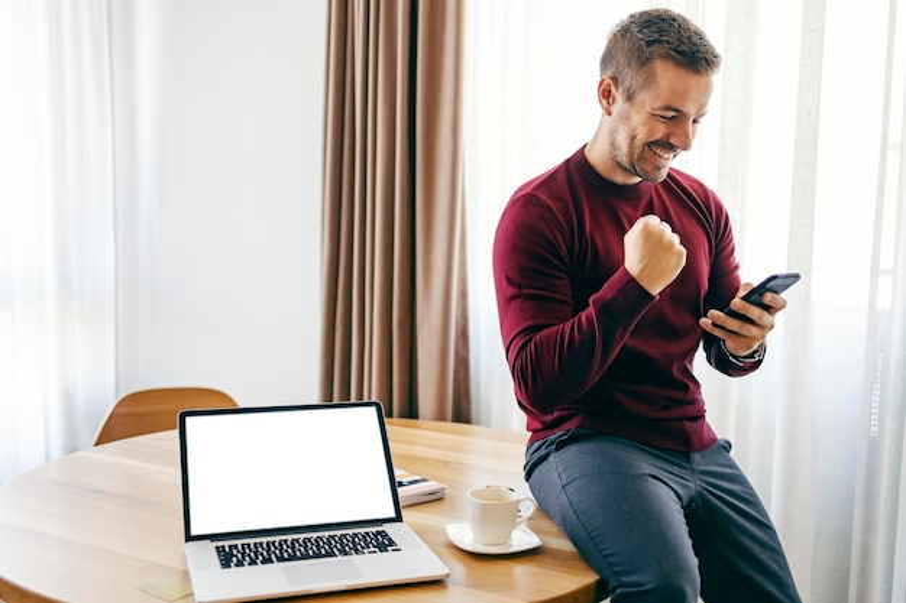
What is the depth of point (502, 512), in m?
1.206
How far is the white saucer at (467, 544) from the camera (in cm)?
123.4
